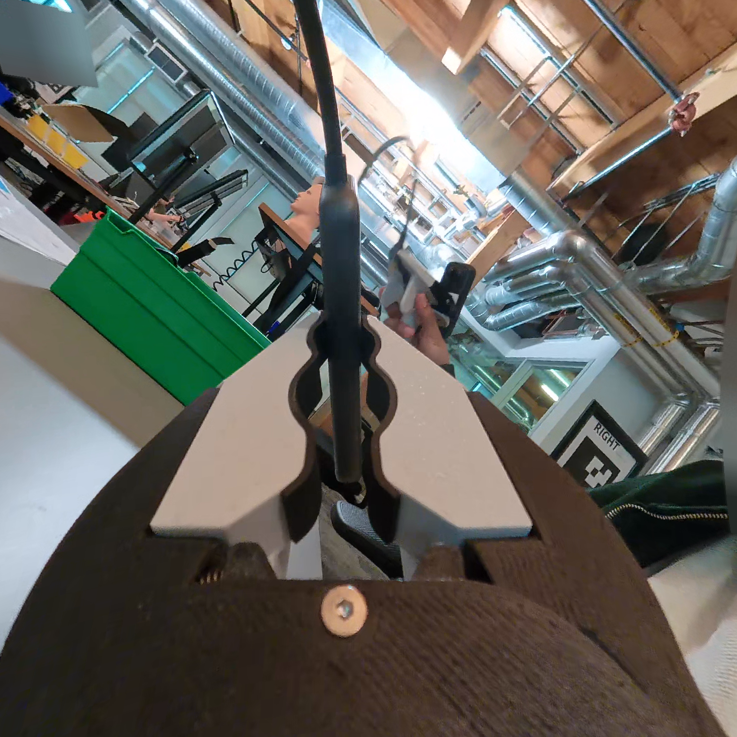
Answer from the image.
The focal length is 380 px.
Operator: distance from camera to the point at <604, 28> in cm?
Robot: 225 centimeters
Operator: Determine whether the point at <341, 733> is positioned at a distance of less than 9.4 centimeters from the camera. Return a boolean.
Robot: true
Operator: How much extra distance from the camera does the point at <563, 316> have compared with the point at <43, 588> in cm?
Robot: 390 centimeters
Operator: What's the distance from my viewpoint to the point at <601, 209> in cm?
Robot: 321 centimeters
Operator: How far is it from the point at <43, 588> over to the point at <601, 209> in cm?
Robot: 397 centimeters
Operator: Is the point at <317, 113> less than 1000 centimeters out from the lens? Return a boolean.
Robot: true
